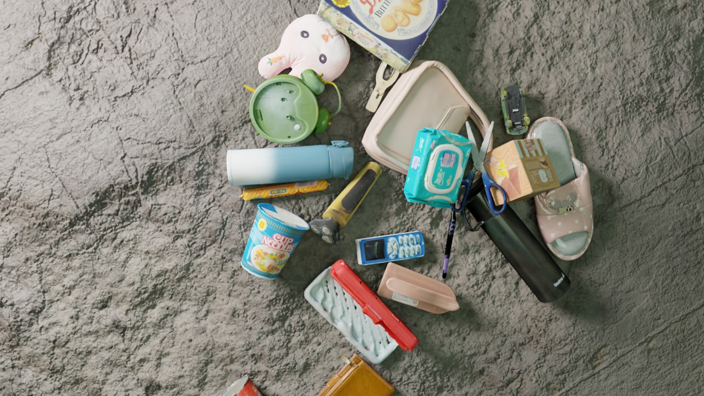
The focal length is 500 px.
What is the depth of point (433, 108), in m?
0.860
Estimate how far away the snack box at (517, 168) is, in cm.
88.9
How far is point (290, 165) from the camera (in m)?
0.852
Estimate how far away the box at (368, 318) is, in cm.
89.5
